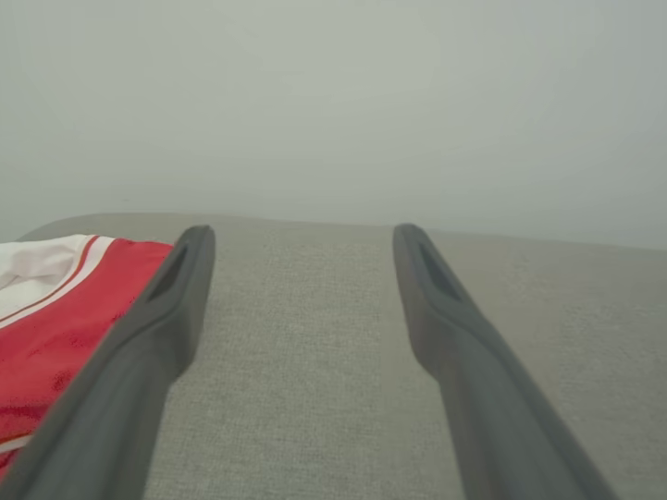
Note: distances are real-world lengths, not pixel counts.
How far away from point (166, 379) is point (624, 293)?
1.439 feet

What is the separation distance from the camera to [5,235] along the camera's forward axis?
0.728m

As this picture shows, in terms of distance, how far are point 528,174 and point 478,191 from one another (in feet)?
0.239

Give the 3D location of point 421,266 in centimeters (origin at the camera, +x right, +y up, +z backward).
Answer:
(1.7, -0.3, -9.0)

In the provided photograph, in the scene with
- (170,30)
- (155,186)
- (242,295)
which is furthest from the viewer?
(155,186)

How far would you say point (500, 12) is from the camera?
0.544 meters

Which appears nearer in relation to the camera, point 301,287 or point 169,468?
point 169,468

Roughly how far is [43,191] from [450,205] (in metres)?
0.632

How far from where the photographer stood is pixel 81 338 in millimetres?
247

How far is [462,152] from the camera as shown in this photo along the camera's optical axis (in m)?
0.633

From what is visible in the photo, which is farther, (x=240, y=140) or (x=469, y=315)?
(x=240, y=140)

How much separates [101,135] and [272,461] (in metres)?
0.569

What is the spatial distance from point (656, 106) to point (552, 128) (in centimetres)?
13.7

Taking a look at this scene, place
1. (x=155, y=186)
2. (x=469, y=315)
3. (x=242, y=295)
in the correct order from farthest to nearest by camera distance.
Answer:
(x=155, y=186)
(x=242, y=295)
(x=469, y=315)

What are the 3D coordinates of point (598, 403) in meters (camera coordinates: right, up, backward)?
(0.167, -0.097, -0.297)

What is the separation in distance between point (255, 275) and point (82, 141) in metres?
0.430

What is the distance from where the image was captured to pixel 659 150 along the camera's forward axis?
623mm

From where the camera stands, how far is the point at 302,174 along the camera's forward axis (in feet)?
2.153

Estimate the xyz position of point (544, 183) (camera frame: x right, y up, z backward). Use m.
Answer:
(0.302, 0.096, -0.653)

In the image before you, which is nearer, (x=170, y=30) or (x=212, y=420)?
(x=212, y=420)

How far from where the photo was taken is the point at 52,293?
275 millimetres

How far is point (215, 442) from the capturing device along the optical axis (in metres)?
0.258

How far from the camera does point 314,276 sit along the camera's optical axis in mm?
402
